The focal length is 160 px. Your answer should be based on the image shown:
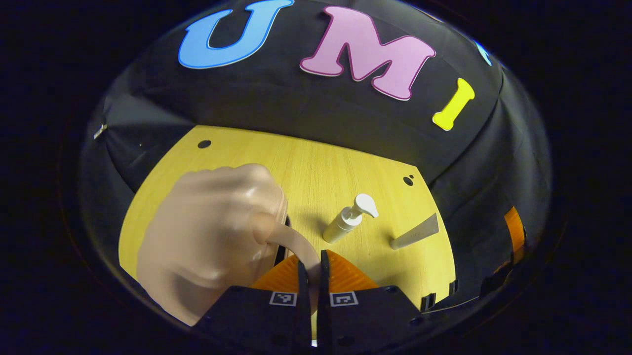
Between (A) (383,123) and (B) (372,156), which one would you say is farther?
(B) (372,156)

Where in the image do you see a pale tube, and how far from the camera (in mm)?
[414,231], 324 mm

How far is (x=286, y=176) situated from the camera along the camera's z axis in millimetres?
465

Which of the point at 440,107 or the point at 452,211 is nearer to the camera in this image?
the point at 440,107

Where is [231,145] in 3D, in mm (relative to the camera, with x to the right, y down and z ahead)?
(-314, -142, 497)

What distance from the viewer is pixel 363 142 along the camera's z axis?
604 mm

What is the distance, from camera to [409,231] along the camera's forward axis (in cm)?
34.5

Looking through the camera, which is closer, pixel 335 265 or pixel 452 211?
pixel 335 265

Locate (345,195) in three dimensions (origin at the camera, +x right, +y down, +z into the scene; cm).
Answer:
(7.7, 5.0, 47.2)

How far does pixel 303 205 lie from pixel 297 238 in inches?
11.43

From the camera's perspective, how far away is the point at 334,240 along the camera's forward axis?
1.112ft

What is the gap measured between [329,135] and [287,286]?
22.45 inches

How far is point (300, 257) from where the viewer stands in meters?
0.11

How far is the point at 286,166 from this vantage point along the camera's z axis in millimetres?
495

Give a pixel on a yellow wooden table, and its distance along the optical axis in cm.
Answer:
[326,167], 53.7 cm

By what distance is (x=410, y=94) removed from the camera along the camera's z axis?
0.38 metres

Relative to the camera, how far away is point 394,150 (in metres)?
0.63

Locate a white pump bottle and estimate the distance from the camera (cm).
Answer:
(348, 218), 27.1 cm

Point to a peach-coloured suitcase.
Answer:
(212, 236)

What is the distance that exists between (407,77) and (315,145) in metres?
0.45

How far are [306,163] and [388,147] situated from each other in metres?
0.36
